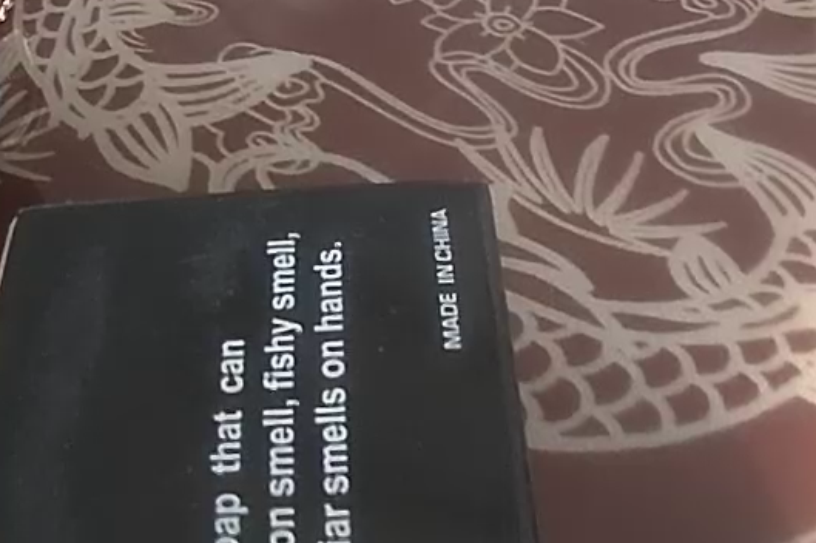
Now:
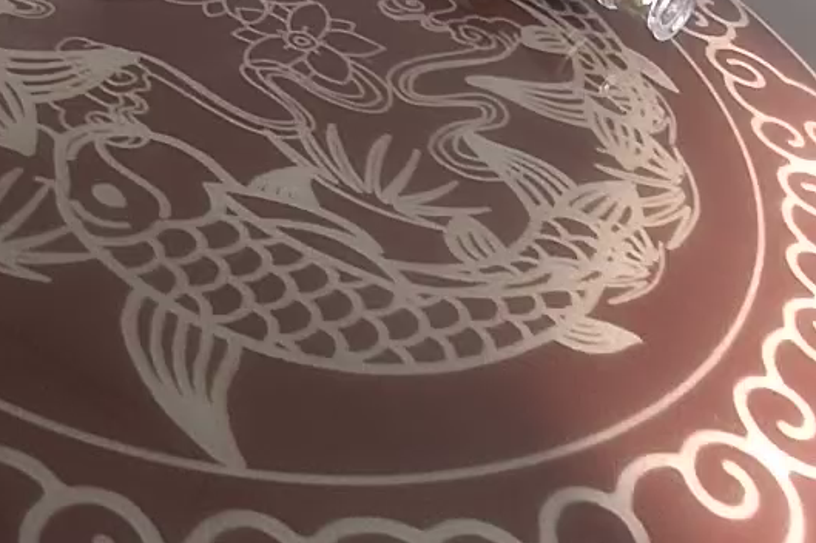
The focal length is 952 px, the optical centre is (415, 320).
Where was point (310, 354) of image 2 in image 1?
hidden
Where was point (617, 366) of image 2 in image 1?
out of view
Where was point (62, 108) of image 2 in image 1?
[221, 131]
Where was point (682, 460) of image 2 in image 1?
out of view
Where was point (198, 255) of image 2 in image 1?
hidden
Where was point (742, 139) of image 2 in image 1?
out of view
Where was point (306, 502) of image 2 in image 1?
out of view
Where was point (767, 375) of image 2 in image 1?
out of view
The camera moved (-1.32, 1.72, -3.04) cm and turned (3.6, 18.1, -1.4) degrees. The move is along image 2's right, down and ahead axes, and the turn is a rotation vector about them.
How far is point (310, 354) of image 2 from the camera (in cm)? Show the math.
In image 1: hidden, so can't triangulate
Depth by eye ≈ 15.8 cm
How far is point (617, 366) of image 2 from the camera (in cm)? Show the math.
In image 1: out of view, so can't triangulate
Depth by eye ≈ 17.4 cm
